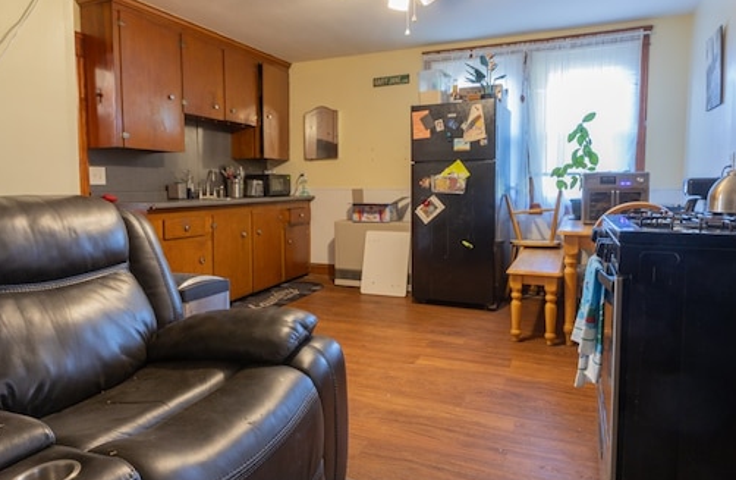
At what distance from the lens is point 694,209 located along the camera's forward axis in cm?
231

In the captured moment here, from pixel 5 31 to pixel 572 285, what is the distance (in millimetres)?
3057

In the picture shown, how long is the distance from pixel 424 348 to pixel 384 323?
56 centimetres

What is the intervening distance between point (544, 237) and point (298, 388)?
11.6ft

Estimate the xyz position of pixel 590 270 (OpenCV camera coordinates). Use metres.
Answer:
(0.75, 0.10, 1.72)

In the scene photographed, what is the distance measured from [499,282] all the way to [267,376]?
3082 mm

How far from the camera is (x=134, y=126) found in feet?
10.8

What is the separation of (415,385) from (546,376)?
69 centimetres

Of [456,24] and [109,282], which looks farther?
[456,24]

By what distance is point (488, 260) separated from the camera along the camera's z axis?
12.6ft

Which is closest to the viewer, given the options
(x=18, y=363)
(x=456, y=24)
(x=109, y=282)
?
(x=18, y=363)

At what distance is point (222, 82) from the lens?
414 centimetres

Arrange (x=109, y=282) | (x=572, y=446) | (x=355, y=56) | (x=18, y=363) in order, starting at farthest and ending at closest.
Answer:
(x=355, y=56) > (x=572, y=446) > (x=109, y=282) > (x=18, y=363)

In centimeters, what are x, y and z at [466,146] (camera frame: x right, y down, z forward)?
(75, -72, 381)

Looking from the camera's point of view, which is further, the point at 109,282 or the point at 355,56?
the point at 355,56

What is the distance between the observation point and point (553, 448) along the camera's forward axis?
1915 mm

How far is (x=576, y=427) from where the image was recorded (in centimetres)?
207

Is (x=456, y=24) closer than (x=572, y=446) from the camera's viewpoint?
No

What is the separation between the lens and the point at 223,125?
455 cm

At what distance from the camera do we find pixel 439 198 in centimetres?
395

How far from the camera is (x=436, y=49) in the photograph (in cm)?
457

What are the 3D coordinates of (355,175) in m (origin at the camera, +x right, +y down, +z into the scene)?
(-0.14, -0.66, 5.01)

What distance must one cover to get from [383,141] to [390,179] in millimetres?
384
